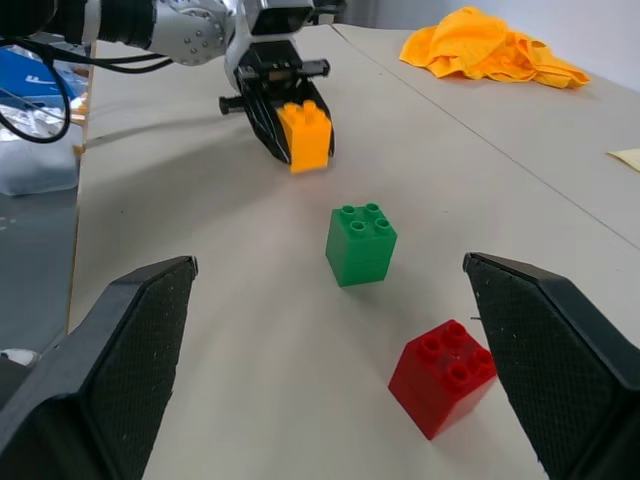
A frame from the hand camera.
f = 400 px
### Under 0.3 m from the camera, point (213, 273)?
yep

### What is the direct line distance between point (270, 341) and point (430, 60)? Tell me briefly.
Approximately 0.553 m.

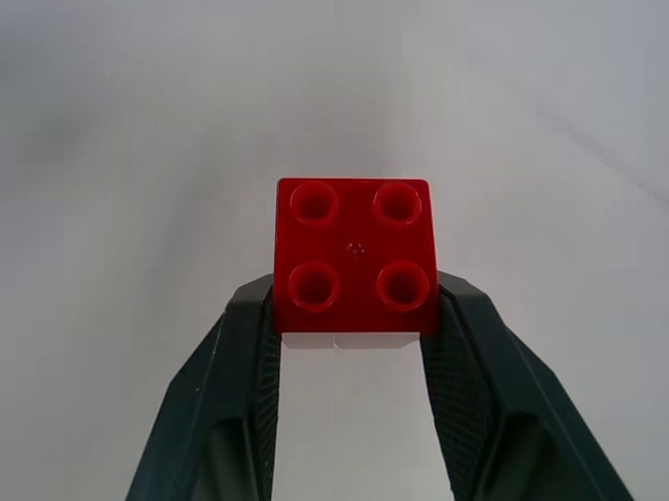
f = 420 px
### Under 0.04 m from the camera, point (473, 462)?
nope

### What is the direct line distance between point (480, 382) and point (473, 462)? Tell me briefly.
Approximately 0.014 m.

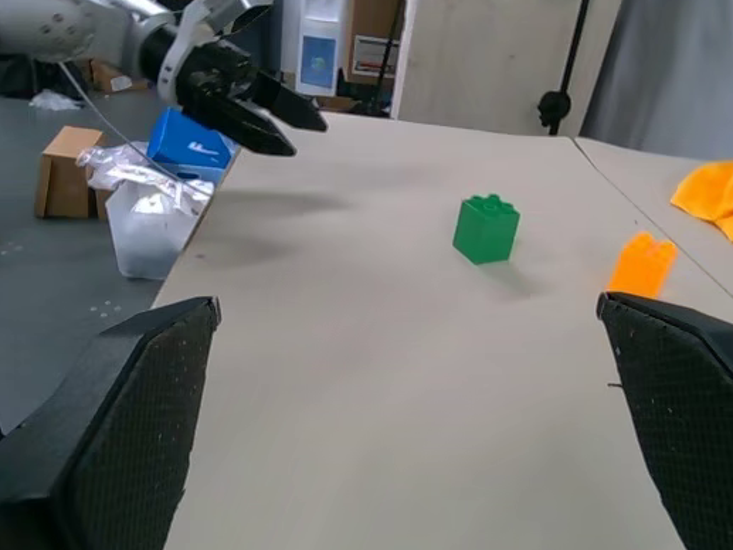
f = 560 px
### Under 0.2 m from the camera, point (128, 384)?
yep

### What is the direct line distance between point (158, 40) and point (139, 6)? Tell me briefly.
Approximately 0.032 m.

